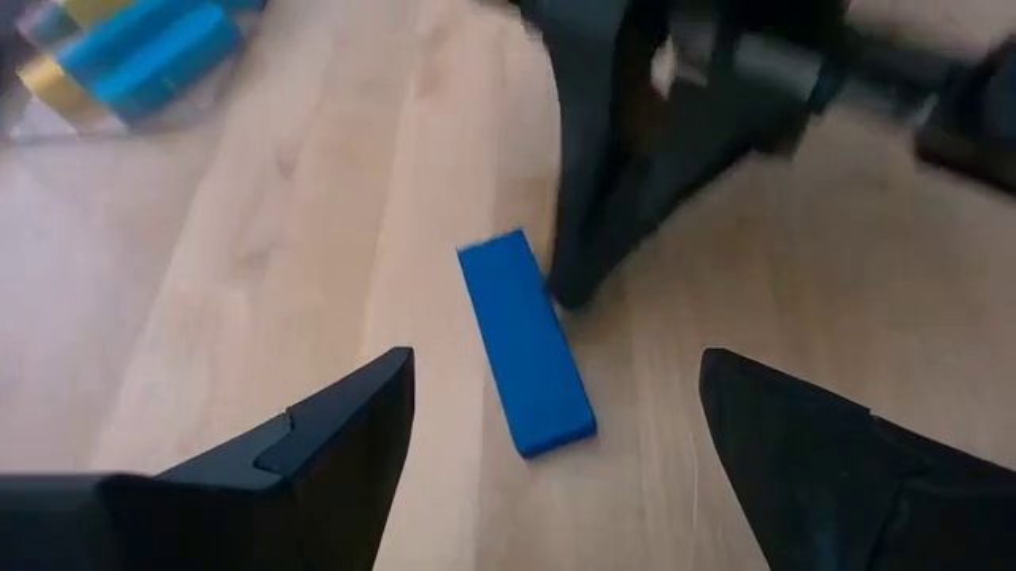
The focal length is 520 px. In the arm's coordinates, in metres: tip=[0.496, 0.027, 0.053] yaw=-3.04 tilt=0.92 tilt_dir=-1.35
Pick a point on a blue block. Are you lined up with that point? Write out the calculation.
Blue block: pixel (548, 411)
Where the gripper would land if it went straight down: (571, 434)
Gap right in the image ≈ -0.006 m
Gap up in the image ≈ 0.007 m
Image right, in the arm's axes = (cos(yaw), sin(yaw)) = (cos(-3.04), sin(-3.04)) = (-0.995, -0.101)
Image up, in the arm's axes = (-sin(yaw), cos(yaw)) = (0.101, -0.995)
Move = gap right * image right + gap up * image up = -0.006 * (-0.995, -0.101) + 0.007 * (0.101, -0.995) = (0.007, -0.006) m
Target = tip + move = (0.496, 0.027) + (0.007, -0.006) = (0.503, 0.021) m
Distance to move = sqrt(0.007^2 + (-0.006)^2) = 0.009 m
Lined up (within 0.02 m)? 0.009 < 0.02, so yes
